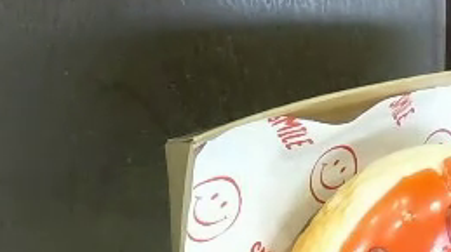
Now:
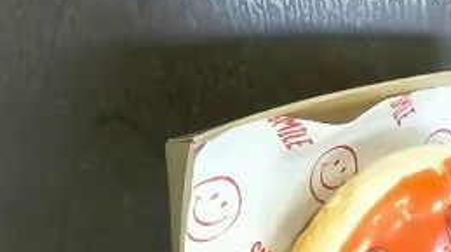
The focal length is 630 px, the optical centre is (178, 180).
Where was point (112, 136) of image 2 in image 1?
[113, 104]
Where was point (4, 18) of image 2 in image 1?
[11, 1]
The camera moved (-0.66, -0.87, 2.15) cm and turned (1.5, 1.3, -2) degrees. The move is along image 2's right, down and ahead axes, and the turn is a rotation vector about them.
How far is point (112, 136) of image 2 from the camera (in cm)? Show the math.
Same point in image 1: (113, 104)
Lens distortion: small
Without the rotation = (113, 104) rotated by (-1.5, -1.3, 2) degrees = (101, 118)
Parallax in y = 118 - 136 = -18 px
Pixels from centre = 118 - 180 = -62 px
Depth = (focal length · move down - pixels from centre · move ahead) / parallax = (630 · (-0.87) - (-62) · 2.15) / (-18) = (-548.1 - (-133.3)) / (-18) = -414.8 / (-18) = 23.0 cm
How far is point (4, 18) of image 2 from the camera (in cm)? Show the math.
Same point in image 1: (11, 1)
Lens distortion: too large to triangulate
Depth by eye ≈ 20.6 cm
